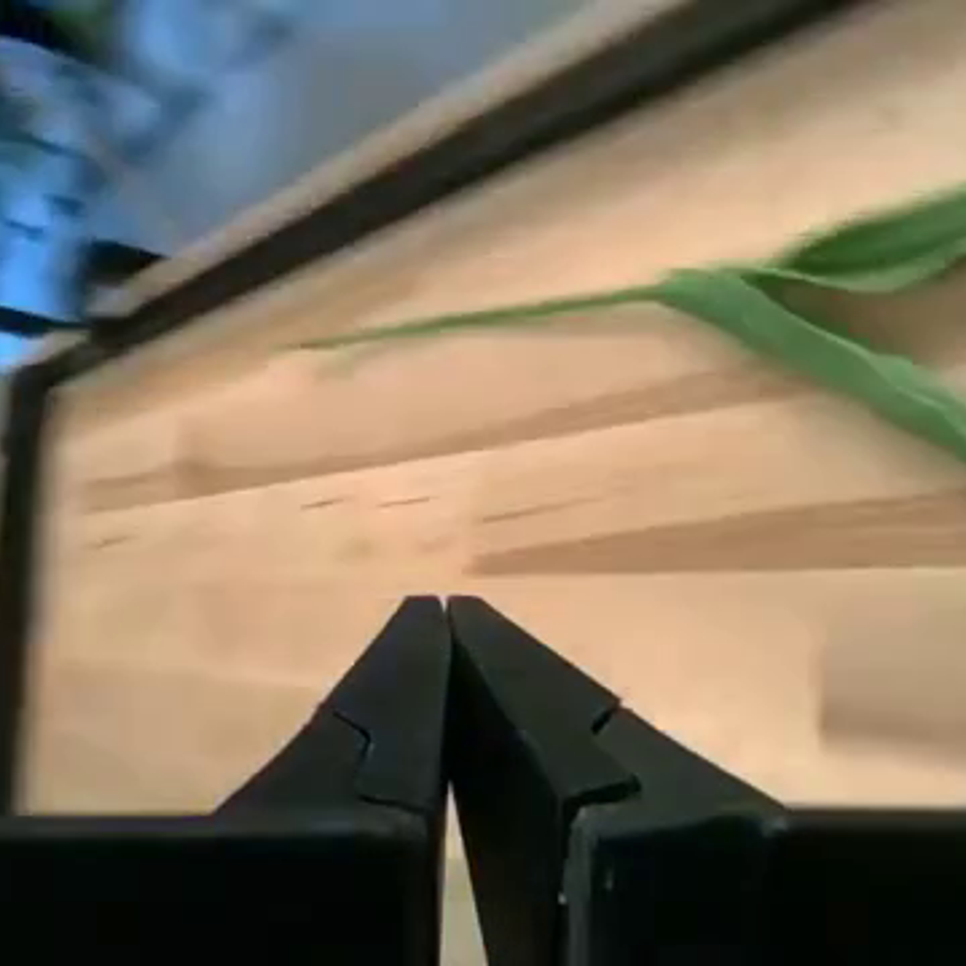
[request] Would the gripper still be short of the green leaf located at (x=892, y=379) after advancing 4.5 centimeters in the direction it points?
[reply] yes
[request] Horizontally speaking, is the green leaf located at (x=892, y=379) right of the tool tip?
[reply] yes
